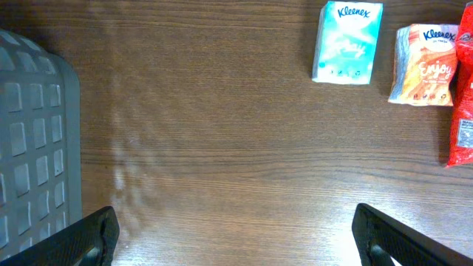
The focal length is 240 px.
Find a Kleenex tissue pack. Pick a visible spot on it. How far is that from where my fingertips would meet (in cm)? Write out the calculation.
Where the fingertips would meet: pixel (234, 218), depth ≈ 9.5 cm
Kleenex tissue pack: pixel (350, 18), depth ≈ 22.5 cm
Ahead = object depth - fingertip depth = 22.5 - 9.5 = 13.0 cm
Right of the fingertips ≈ 10.9 cm
Down from the fingertips ≈ -14.2 cm
Total distance = sqrt(ahead^2 + right^2 + down^2) = sqrt(13.0^2 + 10.9^2 + (-14.2)^2) = 22.1 cm
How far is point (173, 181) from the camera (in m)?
0.30
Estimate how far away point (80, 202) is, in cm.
31.2
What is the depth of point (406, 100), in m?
0.24
